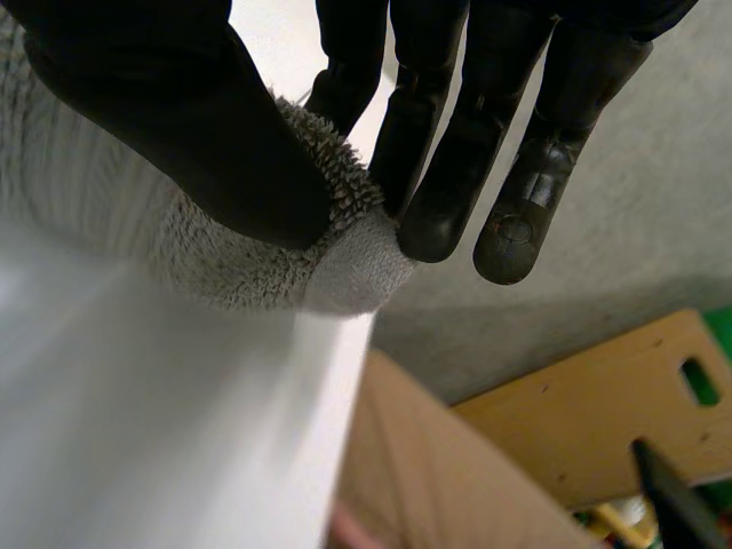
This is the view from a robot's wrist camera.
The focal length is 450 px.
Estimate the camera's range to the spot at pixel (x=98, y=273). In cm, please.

17.5

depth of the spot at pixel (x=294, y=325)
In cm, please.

24.6

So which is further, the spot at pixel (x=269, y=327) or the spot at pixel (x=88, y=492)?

spot at pixel (x=269, y=327)

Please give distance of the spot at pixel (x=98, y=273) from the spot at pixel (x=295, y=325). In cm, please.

10.2

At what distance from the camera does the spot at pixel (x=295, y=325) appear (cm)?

24.7

